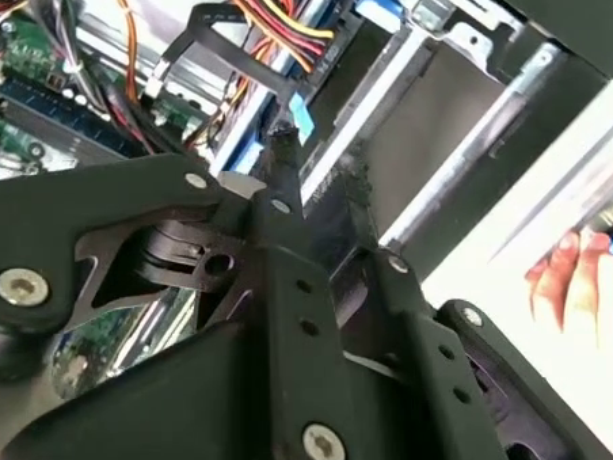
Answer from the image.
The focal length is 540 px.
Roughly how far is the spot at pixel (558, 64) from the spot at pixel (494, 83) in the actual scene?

5.1 cm or so.

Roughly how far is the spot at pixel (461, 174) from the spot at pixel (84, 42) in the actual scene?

26.1 cm or so.

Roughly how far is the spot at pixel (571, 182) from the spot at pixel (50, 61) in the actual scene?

38.2 cm or so.

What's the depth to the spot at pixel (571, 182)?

41.9 cm.

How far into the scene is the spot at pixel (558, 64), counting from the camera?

Looks like 19.8 cm.

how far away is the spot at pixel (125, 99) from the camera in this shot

29.7 cm from the camera.

